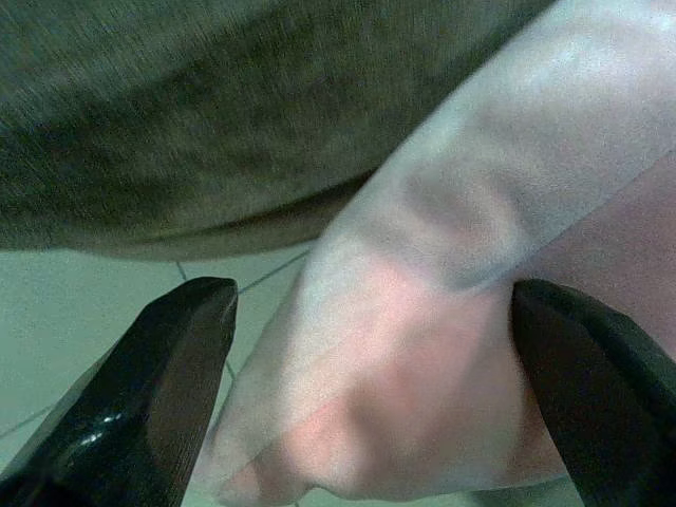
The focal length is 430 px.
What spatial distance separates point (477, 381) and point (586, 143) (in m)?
0.057

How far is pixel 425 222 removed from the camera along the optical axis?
3.97 inches

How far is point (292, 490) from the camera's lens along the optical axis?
0.330 ft

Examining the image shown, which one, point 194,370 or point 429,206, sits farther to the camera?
point 429,206

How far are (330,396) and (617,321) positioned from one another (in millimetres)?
61

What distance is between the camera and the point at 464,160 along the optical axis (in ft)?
0.319

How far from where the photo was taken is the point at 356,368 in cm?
10.1

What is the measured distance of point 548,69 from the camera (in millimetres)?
92

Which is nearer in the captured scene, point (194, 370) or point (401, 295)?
point (194, 370)

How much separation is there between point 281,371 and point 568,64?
3.69 inches

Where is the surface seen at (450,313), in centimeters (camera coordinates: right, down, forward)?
(2.6, 1.4, 10.2)

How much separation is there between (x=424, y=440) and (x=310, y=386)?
0.029 metres

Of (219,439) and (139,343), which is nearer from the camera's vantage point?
(139,343)

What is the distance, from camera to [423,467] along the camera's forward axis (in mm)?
99

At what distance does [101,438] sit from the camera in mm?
56

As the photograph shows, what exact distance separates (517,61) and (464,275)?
1.97 inches

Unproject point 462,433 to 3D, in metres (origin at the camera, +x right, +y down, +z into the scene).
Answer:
(0.028, 0.041, 0.099)

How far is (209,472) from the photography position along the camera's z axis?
3.89 inches

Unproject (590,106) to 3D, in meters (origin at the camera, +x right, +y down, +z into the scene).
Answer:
(0.051, -0.030, 0.087)

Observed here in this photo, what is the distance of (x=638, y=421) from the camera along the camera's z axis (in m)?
0.064
